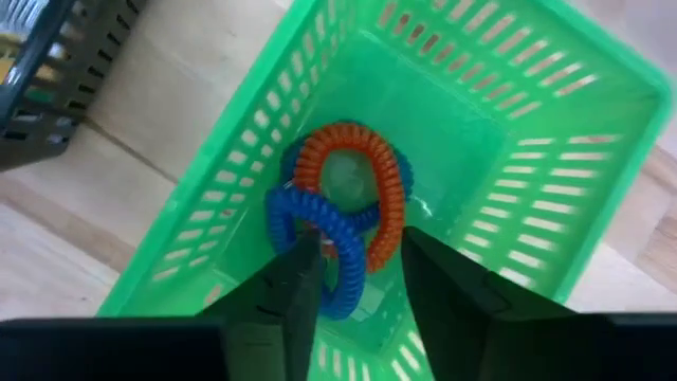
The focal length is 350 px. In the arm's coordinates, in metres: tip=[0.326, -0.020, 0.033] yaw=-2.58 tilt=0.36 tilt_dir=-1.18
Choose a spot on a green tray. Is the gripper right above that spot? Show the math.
Green tray: pixel (508, 212)
Where the gripper would land: (361, 238)
Offset right in the picture ≈ 0.061 m
Offset up in the picture ≈ 0.009 m
Picture right, in the arm's axes = (cos(yaw), sin(yaw)) = (cos(-2.58), sin(-2.58)) = (-0.846, -0.533)
Picture up, in the arm's axes = (-sin(yaw), cos(yaw)) = (0.533, -0.846)
Move = offset right × picture right + offset up × picture up = 0.061 × (-0.846, -0.533) + 0.009 × (0.533, -0.846) = (-0.047, -0.040) m
Goal = tip + move = (0.326, -0.020) + (-0.047, -0.040) = (0.279, -0.060) m
Distance to move = √((-0.047)² + (-0.040)²) = 0.062 m
Lined up (within 0.02 m)? 0.062 ≥ 0.02, so no
